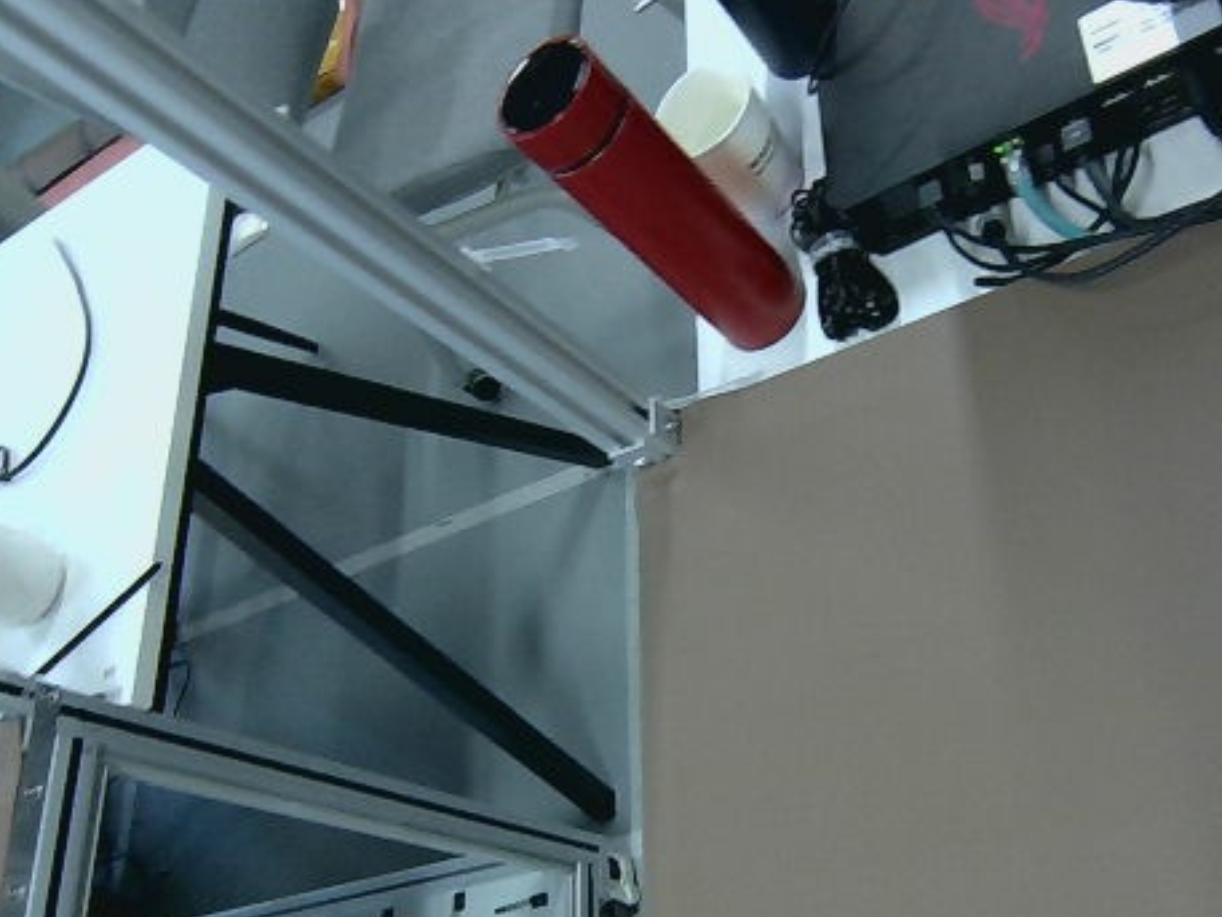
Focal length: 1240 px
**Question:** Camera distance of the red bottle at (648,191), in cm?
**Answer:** Around 65.2 cm

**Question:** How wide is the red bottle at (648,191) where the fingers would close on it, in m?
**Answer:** Around 0.058 m

